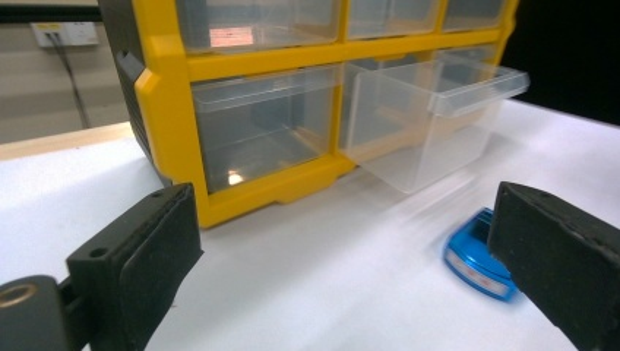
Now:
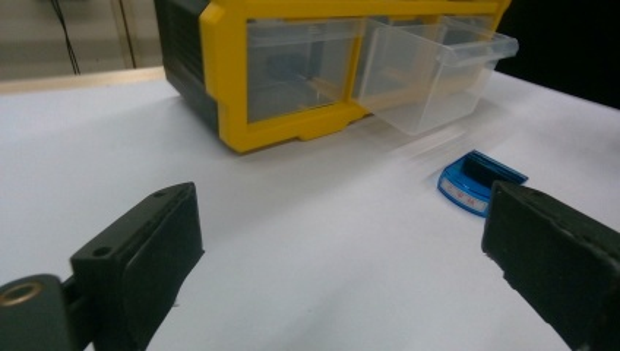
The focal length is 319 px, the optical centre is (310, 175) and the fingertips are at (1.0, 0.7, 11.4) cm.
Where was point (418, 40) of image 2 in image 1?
[406, 87]
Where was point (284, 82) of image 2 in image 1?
[266, 134]
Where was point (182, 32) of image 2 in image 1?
[131, 97]
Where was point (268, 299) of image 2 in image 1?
out of view
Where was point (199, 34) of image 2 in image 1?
[138, 102]
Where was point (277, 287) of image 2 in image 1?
out of view
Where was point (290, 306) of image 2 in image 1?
out of view
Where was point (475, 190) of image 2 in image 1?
[488, 267]
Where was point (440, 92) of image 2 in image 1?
[443, 132]
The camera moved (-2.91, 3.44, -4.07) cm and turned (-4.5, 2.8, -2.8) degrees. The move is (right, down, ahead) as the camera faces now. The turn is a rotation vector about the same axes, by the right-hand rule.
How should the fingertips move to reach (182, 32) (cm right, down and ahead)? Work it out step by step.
Match in image 1: (131, 97)
Lens distortion: small
With the camera's turn undone = (131, 97) rotated by (4.5, -2.8, 2.8) degrees = (110, 57)
Shift in x = 110 - 182 = -72 px
Pixels from centre = 110 - 310 = -200 px
Depth = (focal length * move right - pixels from centre * move ahead) / shift = (319 * (-2.91) - (-200) * (-4.07)) / (-72) = (-928.29 - 814) / (-72) = -1742.29 / (-72) = 24.2 cm
Right of the camera ≈ -9.8 cm
Down from the camera ≈ -11.0 cm
From the fingertips = (right, down, depth) - fingertips = (-9.8, -11.0, 24.2) - (1.0, 0.7, 11.4) = (-10.8, -11.7, 12.8) cm
Between the fingers? no
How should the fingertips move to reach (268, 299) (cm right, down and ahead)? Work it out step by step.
Match in image 1: out of view, so can't triangulate
Depth ≈ 17.2 cm
Right of the camera = (x - centre x) * depth / focal length = (268 - 310) * 17.2 / 319 = -2.3 cm
Down from the camera = (y - centre y) * depth / focal length = (299 - 175) * 17.2 / 319 = 6.7 cm
From the fingertips = (right, down, depth) - fingertips = (-2.3, 6.7, 17.2) - (1.0, 0.7, 11.4) = (-3.3, 6.0, 5.8) cm
Between the fingers? no
